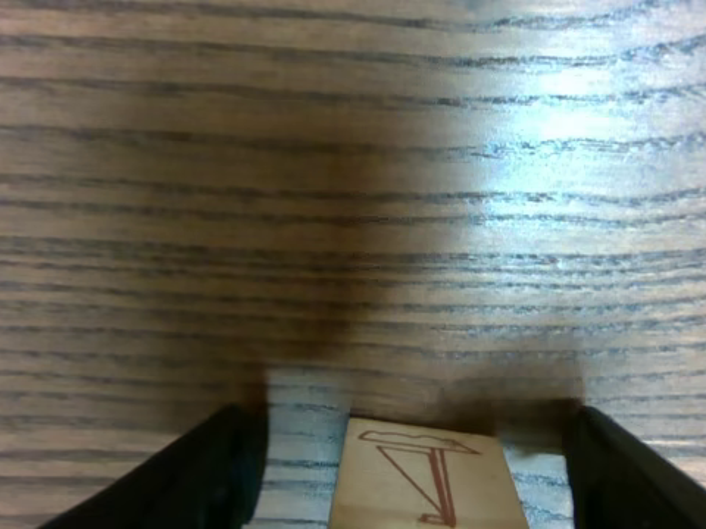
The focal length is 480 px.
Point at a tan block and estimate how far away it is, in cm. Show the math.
Pixel: (424, 478)
Endpoints: (339, 473), (509, 473)
Span in the image = 509 - 339 = 170 px
Real span ~ 3.1 cm
Distance from the camera = focal length * real span / span in the image = 480 * 3.1 / 170 = 8.8 cm
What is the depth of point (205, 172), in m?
0.087
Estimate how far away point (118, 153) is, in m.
0.087
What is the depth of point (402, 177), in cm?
8.7
